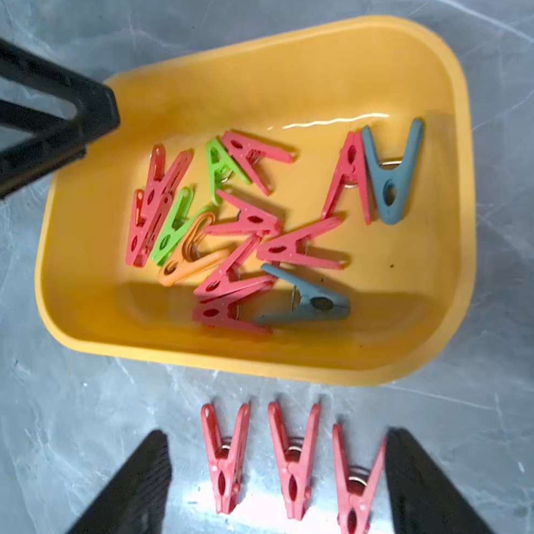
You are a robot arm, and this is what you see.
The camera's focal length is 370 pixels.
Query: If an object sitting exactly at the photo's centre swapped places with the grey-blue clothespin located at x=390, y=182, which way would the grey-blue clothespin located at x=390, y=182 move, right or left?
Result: left
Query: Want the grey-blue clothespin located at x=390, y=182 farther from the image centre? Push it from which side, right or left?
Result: left
